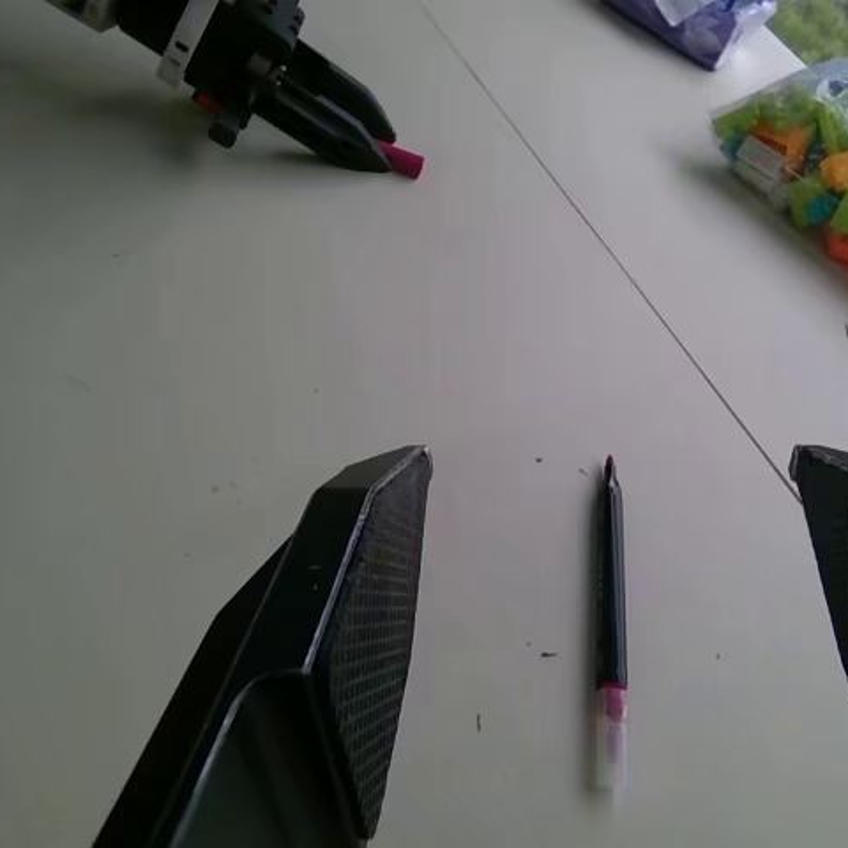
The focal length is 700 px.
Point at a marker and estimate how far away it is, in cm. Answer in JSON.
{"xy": [612, 681], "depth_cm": 23.5}
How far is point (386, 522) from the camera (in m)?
0.080
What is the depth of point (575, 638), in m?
0.252
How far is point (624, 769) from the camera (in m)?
0.230
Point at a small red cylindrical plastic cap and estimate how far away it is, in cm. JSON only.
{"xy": [407, 163], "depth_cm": 36.4}
